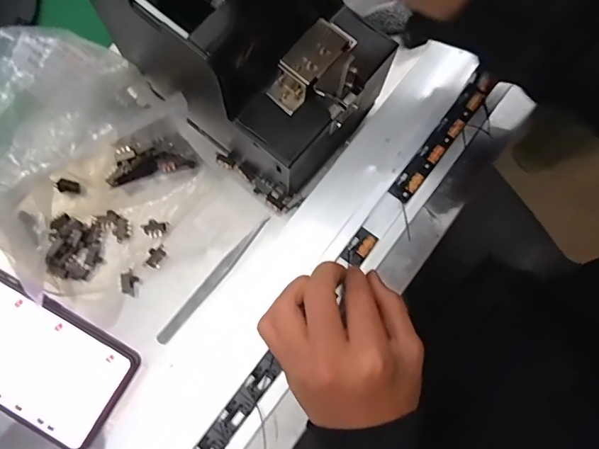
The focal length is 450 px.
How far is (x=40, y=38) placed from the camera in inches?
13.40

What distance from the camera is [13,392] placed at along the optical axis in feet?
1.107

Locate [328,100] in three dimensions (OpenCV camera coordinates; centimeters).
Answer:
(2.1, -8.8, 31.9)

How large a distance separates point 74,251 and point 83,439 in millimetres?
142

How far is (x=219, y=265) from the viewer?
1.198ft

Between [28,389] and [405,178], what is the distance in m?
0.328

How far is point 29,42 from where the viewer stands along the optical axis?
335 millimetres

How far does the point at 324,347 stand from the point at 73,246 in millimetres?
225

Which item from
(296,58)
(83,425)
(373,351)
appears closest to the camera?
(373,351)

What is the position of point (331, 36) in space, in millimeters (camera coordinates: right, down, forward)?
(22, -127, 304)

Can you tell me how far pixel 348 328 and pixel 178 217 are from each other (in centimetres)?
17.7

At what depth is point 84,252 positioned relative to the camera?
14.44 inches

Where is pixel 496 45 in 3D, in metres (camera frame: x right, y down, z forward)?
(0.132, -0.120, 0.301)

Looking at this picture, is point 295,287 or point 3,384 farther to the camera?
point 3,384

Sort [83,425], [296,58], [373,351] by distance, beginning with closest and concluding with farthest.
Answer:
[373,351] → [296,58] → [83,425]

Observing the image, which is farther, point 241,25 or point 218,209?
point 218,209

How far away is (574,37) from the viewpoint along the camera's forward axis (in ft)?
0.917

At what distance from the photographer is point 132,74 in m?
0.373

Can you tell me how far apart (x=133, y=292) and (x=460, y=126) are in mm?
294

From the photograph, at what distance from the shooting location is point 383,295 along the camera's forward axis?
1.044 ft

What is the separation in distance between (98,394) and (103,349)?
33mm

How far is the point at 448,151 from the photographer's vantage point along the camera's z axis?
36.3 centimetres

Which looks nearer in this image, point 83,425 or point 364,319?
point 364,319
